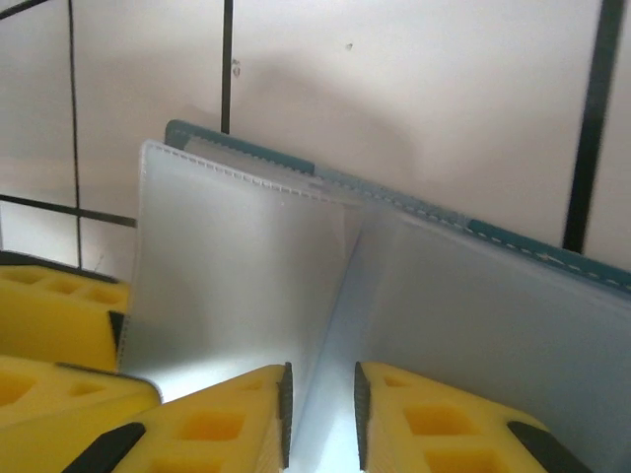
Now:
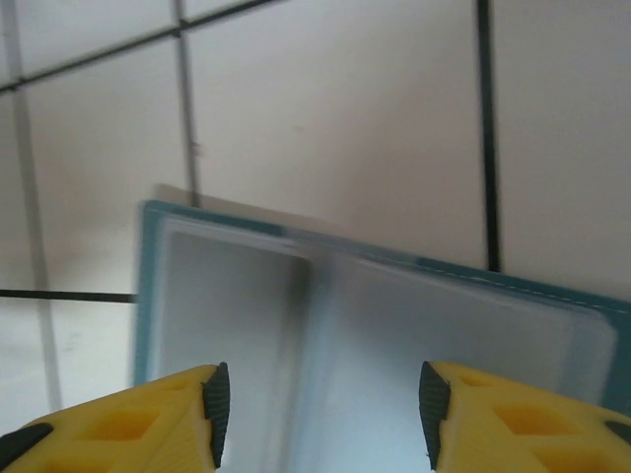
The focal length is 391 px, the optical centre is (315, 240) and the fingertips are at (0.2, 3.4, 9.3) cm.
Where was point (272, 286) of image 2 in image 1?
[303, 237]
